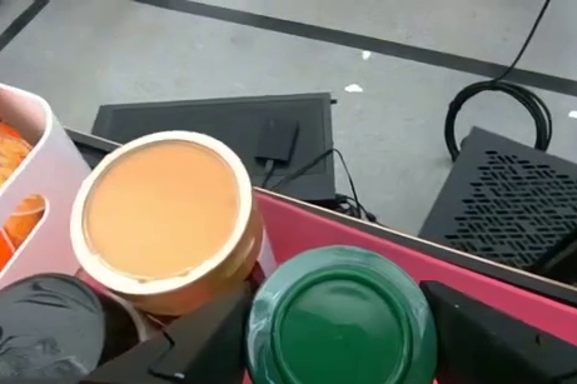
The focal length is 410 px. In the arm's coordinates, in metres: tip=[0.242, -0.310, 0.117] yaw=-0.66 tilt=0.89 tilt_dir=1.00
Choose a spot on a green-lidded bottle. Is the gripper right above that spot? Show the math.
Green-lidded bottle: pixel (342, 340)
Where the gripper would land: (333, 296)
Error right in the image ≈ 0.002 m
Error up in the image ≈ -0.015 m
Image right, in the arm's axes = (cos(yaw), sin(yaw)) = (cos(-0.66), sin(-0.66)) = (0.790, -0.613)
Image up, in the arm's axes = (-sin(yaw), cos(yaw)) = (0.613, 0.790)
Move = error right · image right + error up · image up = 0.002 · (0.790, -0.613) + (-0.015) · (0.613, 0.790) = (-0.008, -0.013) m
New position = tip + move = (0.242, -0.310) + (-0.008, -0.013) = (0.234, -0.323) m
Distance to move = √((-0.008)² + (-0.013)²) = 0.015 m
Lined up (within 0.02 m)? 0.015 < 0.02, so yes
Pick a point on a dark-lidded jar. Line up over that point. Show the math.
Dark-lidded jar: pixel (31, 328)
Where the gripper would land: (333, 296)
Error right in the image ≈ -0.083 m
Error up in the image ≈ -0.007 m
Image right, in the arm's axes = (cos(yaw), sin(yaw)) = (cos(-0.66), sin(-0.66)) = (0.790, -0.613)
Image up, in the arm's axes = (-sin(yaw), cos(yaw)) = (0.613, 0.790)
Move = error right · image right + error up · image up = -0.083 · (0.790, -0.613) + (-0.007) · (0.613, 0.790) = (-0.070, 0.045) m
New position = tip + move = (0.242, -0.310) + (-0.070, 0.045) = (0.172, -0.265) m
Distance to move = √((-0.070)² + 0.045²) = 0.083 m
Lined up before moving (within 0.02 m)? 0.083 ≥ 0.02, so no
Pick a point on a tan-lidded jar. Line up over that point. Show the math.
Tan-lidded jar: pixel (165, 223)
Where the gripper would land: (333, 296)
Error right in the image ≈ -0.050 m
Error up in the image ≈ 0.026 m
Image right, in the arm's axes = (cos(yaw), sin(yaw)) = (cos(-0.66), sin(-0.66)) = (0.790, -0.613)
Image up, in the arm's axes = (-sin(yaw), cos(yaw)) = (0.613, 0.790)
Move = error right · image right + error up · image up = -0.050 · (0.790, -0.613) + 0.026 · (0.613, 0.790) = (-0.024, 0.051) m
New position = tip + move = (0.242, -0.310) + (-0.024, 0.051) = (0.218, -0.259) m
Distance to move = √((-0.024)² + 0.051²) = 0.056 m
Lined up before moving (within 0.02 m)? 0.056 ≥ 0.02, so no
